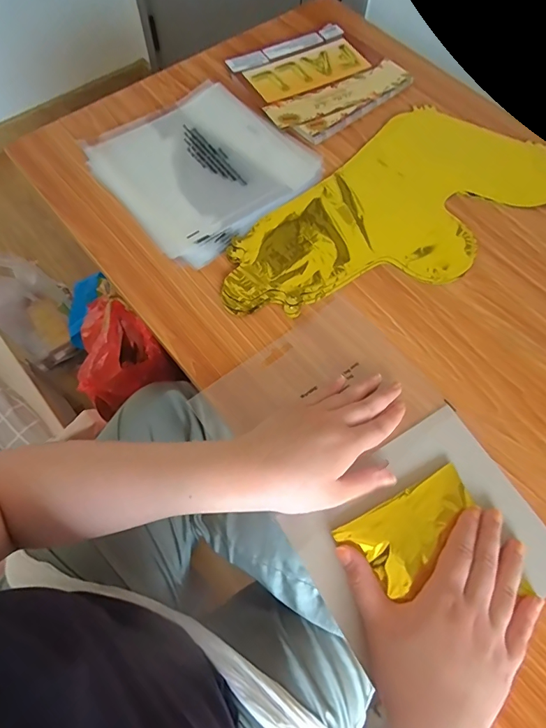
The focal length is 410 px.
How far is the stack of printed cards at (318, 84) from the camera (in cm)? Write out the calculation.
Endpoints: (277, 127), (385, 59)
Physical span ≈ 17.4 cm
Span in the image = √((385 - 277)² + (127 - 59)²) = 128 px
Depth = focal length × physical span / span in the image = 410 × 17.4 / 128 = 55.7 cm
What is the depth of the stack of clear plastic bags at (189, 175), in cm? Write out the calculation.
Endpoints: (160, 249), (302, 143)
Physical span ≈ 21.2 cm
Span in the image = √((302 - 160)² + (249 - 143)²) = 177 px
Depth = focal length × physical span / span in the image = 410 × 21.2 / 177 = 49.1 cm
